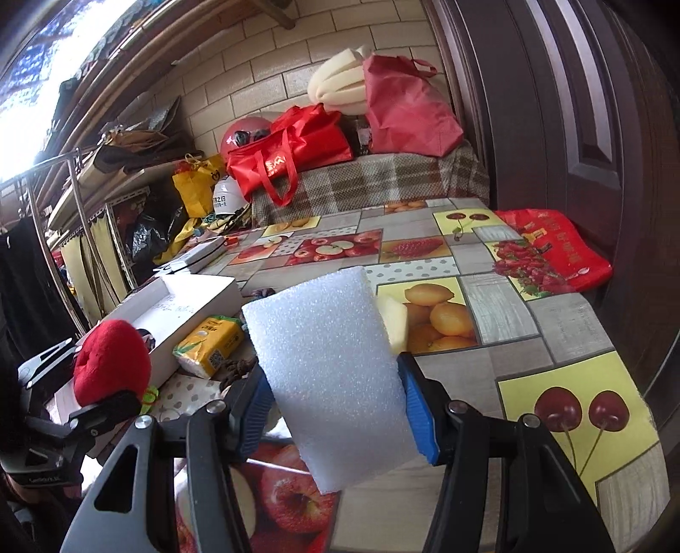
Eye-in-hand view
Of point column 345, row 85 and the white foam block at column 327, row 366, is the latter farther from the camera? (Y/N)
N
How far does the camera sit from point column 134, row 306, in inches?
Looks like 15.3in.
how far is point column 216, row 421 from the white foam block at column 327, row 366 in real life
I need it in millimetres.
About 45mm.
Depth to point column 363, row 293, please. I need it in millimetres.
About 101mm from the camera.
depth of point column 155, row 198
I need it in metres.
It's roughly 1.058m from the lens.
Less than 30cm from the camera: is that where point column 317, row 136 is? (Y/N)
N
